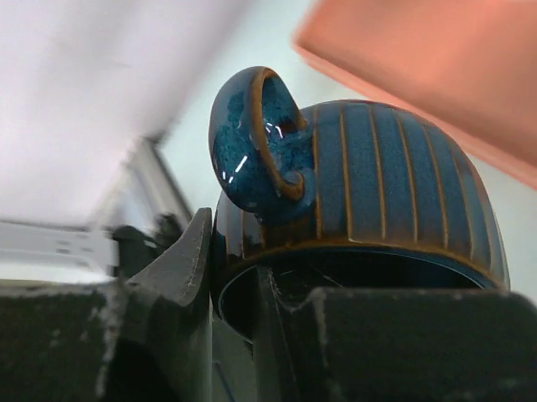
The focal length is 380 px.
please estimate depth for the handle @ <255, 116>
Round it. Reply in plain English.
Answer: Roughly 8 centimeters.
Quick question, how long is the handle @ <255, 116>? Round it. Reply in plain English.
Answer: Approximately 4 centimeters.
